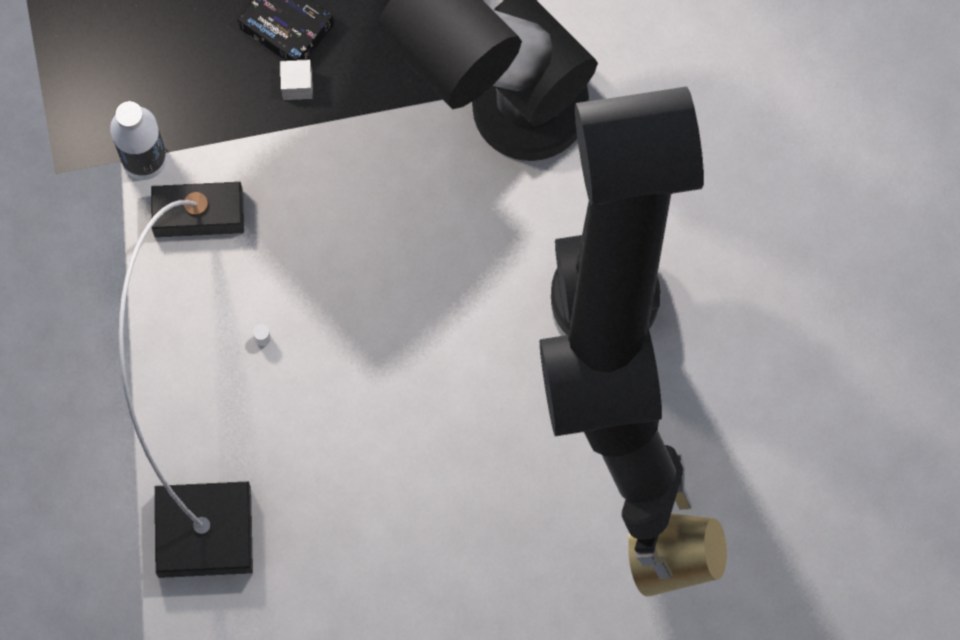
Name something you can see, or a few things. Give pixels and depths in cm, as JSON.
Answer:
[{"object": "cap", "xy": [261, 335], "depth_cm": 344.9}, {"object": "block", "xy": [296, 80], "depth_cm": 353.5}]

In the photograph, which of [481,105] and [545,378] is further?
[481,105]

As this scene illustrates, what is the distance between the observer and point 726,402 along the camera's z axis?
3.44 m

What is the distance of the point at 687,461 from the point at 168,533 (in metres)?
0.60

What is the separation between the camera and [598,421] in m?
2.87

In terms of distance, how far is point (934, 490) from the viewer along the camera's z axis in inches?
134.10

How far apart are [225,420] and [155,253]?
22.4 cm

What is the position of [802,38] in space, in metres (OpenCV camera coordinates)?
(0.389, -0.340, 3.579)

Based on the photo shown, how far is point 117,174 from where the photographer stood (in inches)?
175.13

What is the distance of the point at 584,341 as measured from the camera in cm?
284.7

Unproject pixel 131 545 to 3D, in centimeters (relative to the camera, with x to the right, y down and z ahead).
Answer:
(-50.2, 32.5, 427.4)

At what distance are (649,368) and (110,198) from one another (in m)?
1.75

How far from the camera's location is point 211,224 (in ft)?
11.43

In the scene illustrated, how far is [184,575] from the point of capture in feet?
11.09

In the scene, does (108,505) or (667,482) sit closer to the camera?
(667,482)

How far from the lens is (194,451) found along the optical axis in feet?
11.27

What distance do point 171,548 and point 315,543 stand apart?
16.5cm
